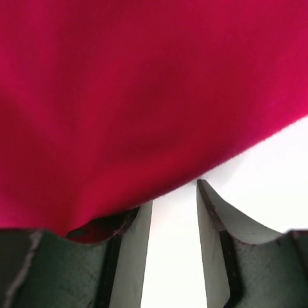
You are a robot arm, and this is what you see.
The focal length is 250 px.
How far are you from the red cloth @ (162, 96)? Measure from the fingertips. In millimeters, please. Looks like 59 mm.
